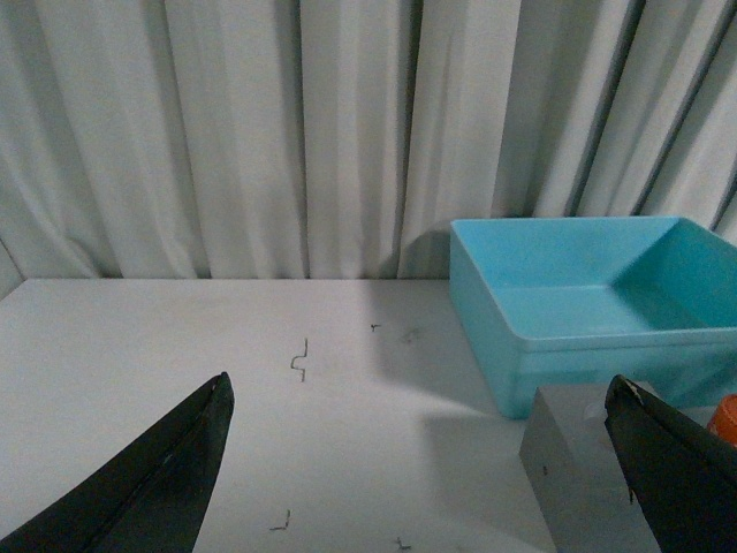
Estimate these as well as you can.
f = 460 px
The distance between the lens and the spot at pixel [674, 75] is 49.6 cm.
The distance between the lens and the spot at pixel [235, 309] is 57.3 cm.
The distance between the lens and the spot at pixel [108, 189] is 54.5 cm.
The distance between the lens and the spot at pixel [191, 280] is 63.3 cm.
